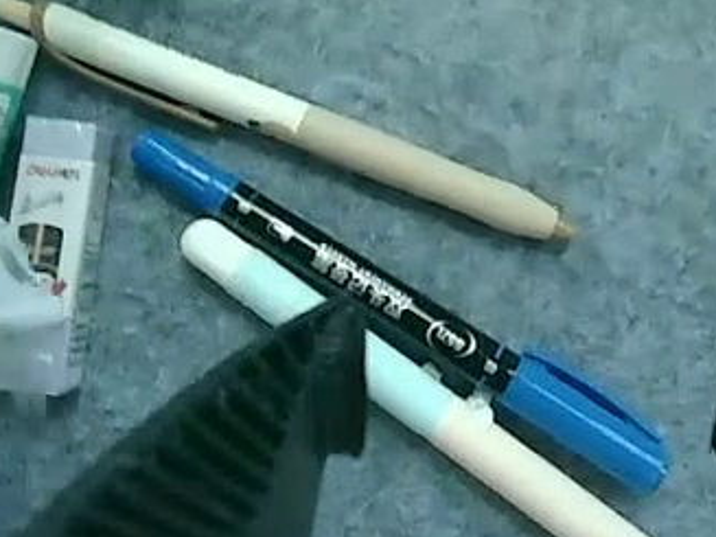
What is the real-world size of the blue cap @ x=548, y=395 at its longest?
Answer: It measures roughly 0.038 m.
